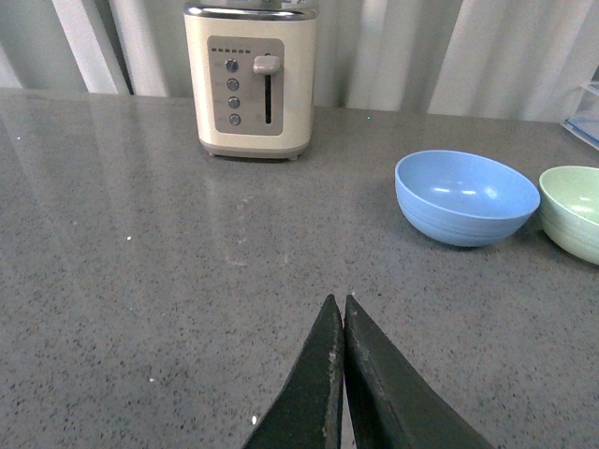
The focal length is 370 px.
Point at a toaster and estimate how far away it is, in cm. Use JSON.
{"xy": [250, 47], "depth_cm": 39.8}
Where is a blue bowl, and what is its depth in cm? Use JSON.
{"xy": [462, 198], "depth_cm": 40.3}
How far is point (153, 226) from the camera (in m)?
0.374
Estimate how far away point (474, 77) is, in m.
0.660
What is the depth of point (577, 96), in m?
0.656
